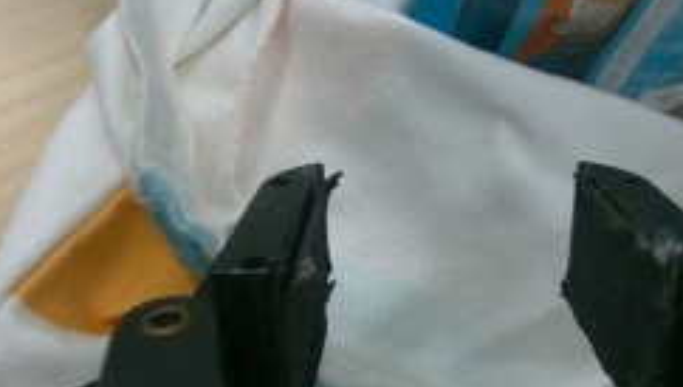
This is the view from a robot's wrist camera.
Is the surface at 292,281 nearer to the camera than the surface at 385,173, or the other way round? It's the surface at 292,281.
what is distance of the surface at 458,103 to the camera The surface at 458,103 sits about 5.8in away.
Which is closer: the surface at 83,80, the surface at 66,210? The surface at 66,210, I think.
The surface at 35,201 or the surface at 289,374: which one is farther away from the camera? That's the surface at 35,201.
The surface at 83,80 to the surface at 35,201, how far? I'd say 2.7in.
